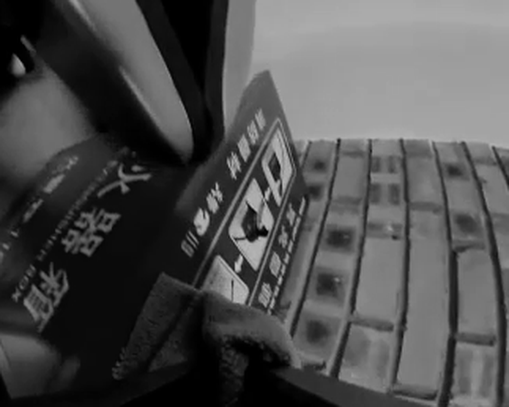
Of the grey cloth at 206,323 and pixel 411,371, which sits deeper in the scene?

That would be pixel 411,371.

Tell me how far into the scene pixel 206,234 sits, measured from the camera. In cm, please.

Looks like 15.5 centimeters.

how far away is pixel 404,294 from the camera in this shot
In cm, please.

Close to 24.2 centimeters.

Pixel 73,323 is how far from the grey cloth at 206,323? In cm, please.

They're about 8.8 centimeters apart.

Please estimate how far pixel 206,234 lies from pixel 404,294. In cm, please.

Somewhere around 23.9 centimeters.

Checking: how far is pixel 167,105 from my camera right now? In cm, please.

Somewhere near 5.9 centimeters.

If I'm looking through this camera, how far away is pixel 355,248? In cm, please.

Depth: 30.5 centimeters.

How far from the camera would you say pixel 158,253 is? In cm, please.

Roughly 12.0 centimeters from the viewpoint.

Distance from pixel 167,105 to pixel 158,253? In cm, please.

I get 8.5 centimeters.

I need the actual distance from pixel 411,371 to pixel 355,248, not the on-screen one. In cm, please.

About 16.4 centimeters apart.

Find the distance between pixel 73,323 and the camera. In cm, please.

The depth is 10.7 centimeters.

